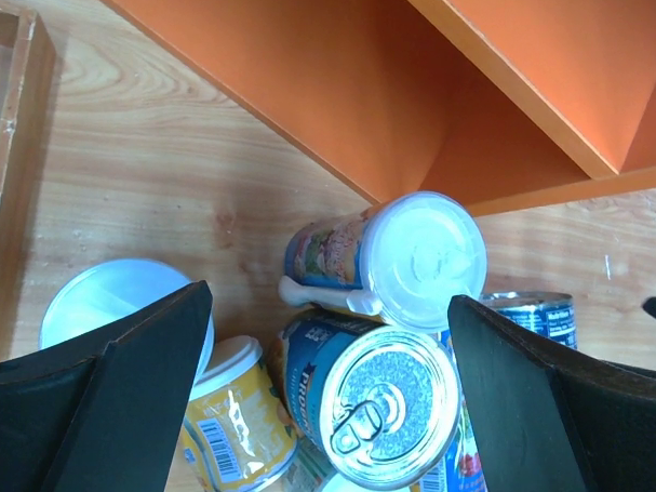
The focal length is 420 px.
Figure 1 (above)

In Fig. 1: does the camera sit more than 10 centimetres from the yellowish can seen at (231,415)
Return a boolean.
True

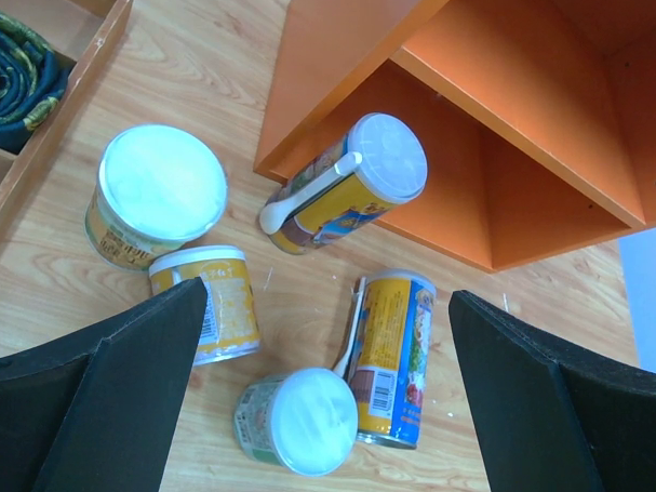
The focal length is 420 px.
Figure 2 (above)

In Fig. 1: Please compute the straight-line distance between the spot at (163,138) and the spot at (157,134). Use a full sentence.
The estimated distance from the spot at (157,134) to the spot at (163,138) is 0.5 centimetres.

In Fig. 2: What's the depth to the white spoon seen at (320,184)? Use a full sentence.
The distance between the lens and the white spoon seen at (320,184) is 30.2 centimetres.

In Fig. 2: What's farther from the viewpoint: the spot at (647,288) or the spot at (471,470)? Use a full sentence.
Between the spot at (647,288) and the spot at (471,470), the more distant from the lens is the spot at (647,288).

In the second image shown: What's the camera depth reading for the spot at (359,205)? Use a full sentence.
Seen from the camera, the spot at (359,205) lies at a depth of 29.8 centimetres.

